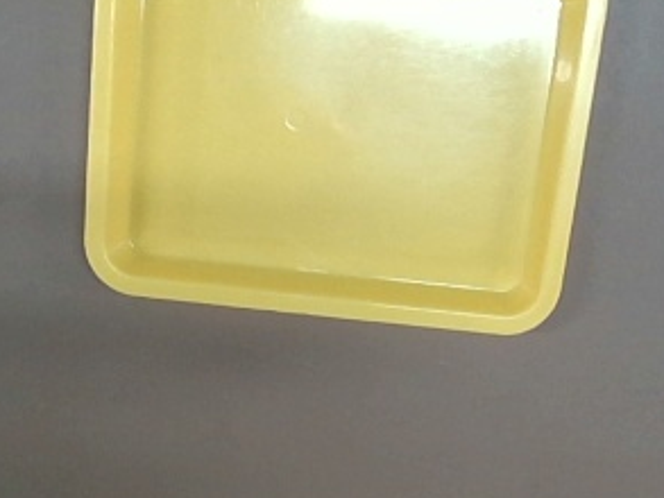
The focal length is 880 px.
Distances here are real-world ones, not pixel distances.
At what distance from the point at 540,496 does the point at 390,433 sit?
12.7 cm

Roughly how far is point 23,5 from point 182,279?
217 mm

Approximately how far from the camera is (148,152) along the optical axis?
62.7 centimetres

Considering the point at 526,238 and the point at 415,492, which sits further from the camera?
the point at 415,492

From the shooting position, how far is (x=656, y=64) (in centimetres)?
60.0

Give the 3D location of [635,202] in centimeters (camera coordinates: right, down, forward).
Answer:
(21.6, -3.3, 61.9)

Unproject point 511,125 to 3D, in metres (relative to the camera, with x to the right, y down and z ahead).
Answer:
(0.125, -0.086, 0.613)

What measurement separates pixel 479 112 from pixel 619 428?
26.1cm

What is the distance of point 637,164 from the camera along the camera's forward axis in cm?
61.3

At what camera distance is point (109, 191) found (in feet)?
2.013

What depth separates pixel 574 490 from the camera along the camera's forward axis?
662mm

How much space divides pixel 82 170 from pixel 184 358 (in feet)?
0.509

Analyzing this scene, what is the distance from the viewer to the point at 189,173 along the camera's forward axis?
628mm

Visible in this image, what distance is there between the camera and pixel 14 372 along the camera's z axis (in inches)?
26.11

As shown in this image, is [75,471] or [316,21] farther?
[75,471]

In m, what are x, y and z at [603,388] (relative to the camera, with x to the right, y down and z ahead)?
(0.203, 0.104, 0.646)

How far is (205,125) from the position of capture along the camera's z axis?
0.622 meters

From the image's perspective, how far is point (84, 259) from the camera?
64.4 centimetres

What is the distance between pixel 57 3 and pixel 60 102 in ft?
0.221

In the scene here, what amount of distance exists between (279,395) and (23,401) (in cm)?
19.5

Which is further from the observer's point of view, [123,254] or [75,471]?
[75,471]
